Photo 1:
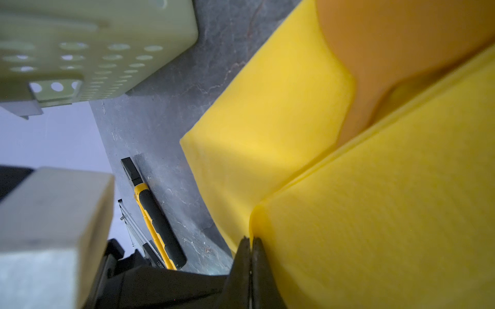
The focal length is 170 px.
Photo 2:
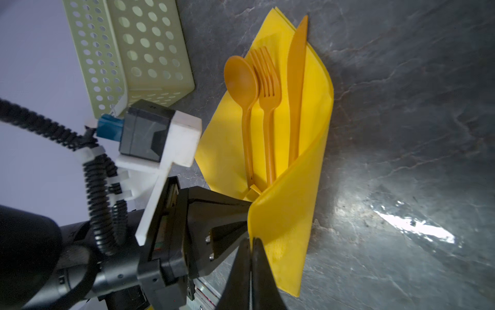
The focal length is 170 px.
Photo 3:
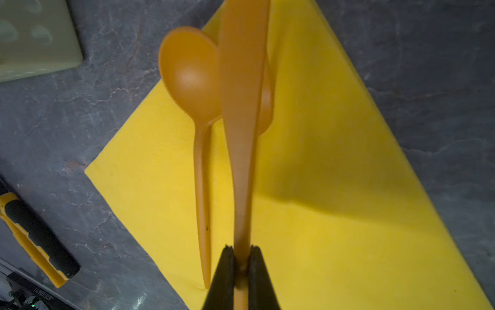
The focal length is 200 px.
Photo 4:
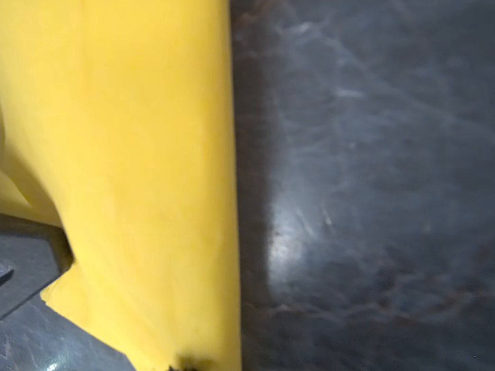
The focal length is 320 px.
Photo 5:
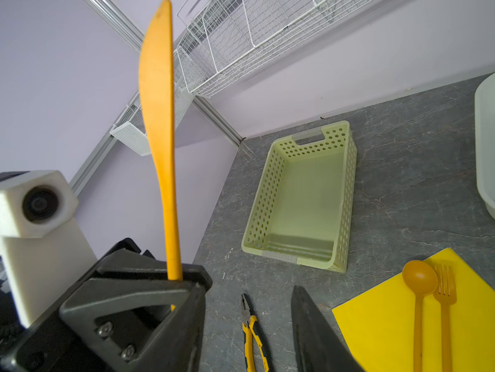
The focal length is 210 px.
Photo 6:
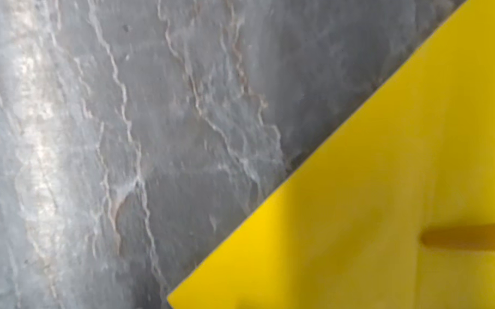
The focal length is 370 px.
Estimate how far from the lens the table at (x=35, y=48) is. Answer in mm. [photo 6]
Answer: 87
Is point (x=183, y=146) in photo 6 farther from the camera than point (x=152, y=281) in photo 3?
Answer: no
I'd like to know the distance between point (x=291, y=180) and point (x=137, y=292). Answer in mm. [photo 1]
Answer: 105
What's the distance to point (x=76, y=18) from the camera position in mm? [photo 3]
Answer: 120
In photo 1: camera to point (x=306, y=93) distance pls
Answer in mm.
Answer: 65
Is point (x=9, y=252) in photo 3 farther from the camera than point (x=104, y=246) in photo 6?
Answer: yes
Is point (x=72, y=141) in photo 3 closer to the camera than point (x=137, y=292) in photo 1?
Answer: no
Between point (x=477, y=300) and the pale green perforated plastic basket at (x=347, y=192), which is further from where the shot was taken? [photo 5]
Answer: pale green perforated plastic basket at (x=347, y=192)
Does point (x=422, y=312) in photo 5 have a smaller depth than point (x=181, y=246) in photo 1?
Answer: no
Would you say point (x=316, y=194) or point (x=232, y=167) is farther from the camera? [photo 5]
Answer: point (x=232, y=167)
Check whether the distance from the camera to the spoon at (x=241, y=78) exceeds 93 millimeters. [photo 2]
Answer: yes
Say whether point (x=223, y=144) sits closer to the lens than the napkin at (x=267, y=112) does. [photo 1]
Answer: no
